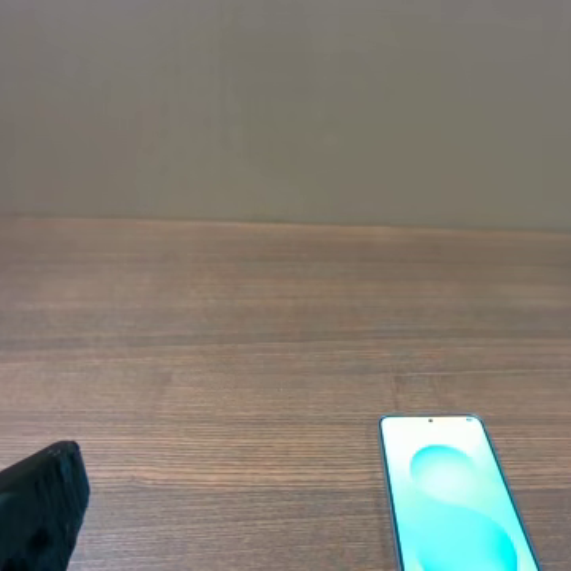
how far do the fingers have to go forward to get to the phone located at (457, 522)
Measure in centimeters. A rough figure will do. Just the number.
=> 12
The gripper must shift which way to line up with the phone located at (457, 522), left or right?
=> right
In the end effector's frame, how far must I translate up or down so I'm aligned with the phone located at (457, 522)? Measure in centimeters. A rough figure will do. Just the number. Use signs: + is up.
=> -16
